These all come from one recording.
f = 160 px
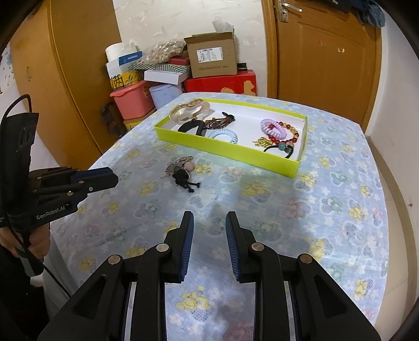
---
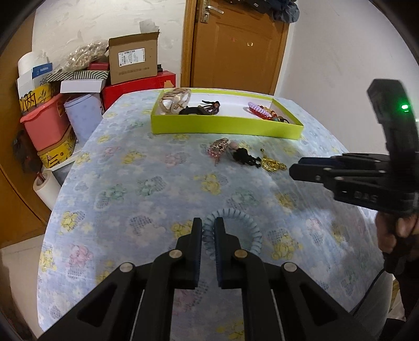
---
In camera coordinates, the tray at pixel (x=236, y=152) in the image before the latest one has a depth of 9.4 in.
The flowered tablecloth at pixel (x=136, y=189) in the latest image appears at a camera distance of 6.5 in.
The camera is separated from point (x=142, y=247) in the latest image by 4.9 in.
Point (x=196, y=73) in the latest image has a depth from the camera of 34.2 in.
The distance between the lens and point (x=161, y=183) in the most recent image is 6.9 in.
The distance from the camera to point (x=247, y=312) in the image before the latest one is 4.3 in.
